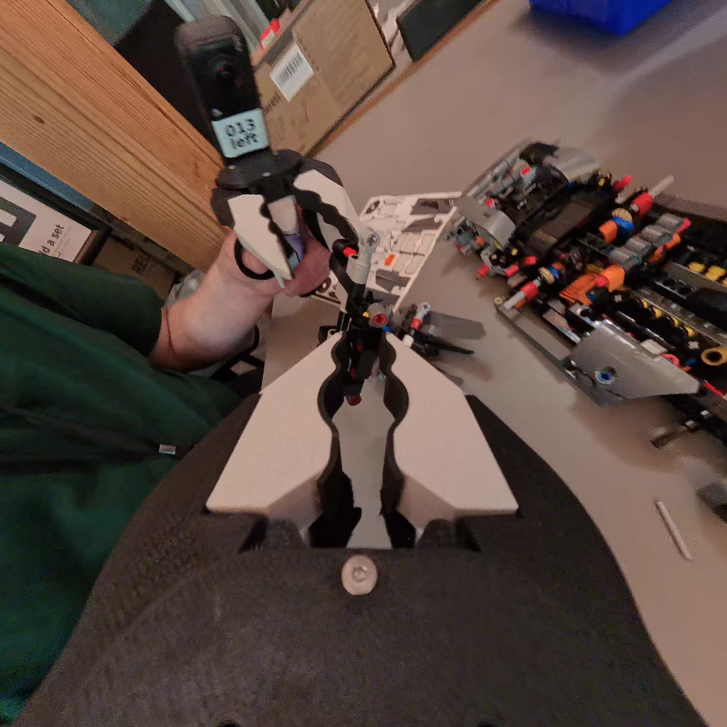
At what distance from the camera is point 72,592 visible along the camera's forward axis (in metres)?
0.245

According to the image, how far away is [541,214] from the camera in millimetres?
216

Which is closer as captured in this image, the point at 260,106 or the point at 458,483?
the point at 458,483

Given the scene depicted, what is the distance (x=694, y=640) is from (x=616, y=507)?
53mm

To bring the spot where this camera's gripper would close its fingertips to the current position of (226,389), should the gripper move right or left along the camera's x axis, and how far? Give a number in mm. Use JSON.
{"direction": "left", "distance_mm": 198}

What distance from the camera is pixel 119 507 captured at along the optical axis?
0.282 m

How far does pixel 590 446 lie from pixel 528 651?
0.569 feet

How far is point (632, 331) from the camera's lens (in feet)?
0.541

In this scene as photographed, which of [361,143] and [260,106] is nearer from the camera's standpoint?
[260,106]

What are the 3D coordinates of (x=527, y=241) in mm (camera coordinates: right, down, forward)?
(111, -83, 207)

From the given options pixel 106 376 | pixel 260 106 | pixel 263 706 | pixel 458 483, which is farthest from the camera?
pixel 106 376

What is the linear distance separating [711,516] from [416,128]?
0.494m

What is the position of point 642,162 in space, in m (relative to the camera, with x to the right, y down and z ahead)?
(0.206, -0.148, 0.225)

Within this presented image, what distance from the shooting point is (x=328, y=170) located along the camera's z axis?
0.804ft

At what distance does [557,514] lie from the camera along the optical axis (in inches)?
2.46

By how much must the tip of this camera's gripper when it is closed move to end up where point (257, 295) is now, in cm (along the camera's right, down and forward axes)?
(-12.8, -6.6, 21.3)

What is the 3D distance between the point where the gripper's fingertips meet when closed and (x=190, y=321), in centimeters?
35.1

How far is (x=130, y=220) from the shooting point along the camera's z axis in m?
0.604

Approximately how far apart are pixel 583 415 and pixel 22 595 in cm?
41.0

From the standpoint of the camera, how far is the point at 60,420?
0.276 meters

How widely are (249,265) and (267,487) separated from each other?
9.30 inches

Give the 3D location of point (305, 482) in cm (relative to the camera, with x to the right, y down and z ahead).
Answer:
(-1.3, 2.6, 6.8)

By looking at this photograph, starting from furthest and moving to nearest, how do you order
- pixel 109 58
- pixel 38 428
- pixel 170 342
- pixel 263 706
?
pixel 109 58
pixel 170 342
pixel 38 428
pixel 263 706

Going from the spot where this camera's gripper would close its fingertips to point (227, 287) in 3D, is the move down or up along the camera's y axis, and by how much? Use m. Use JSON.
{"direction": "up", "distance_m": 0.075}

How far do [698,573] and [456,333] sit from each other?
0.551 ft

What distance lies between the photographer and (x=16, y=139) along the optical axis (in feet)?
1.573

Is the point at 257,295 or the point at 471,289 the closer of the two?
the point at 471,289
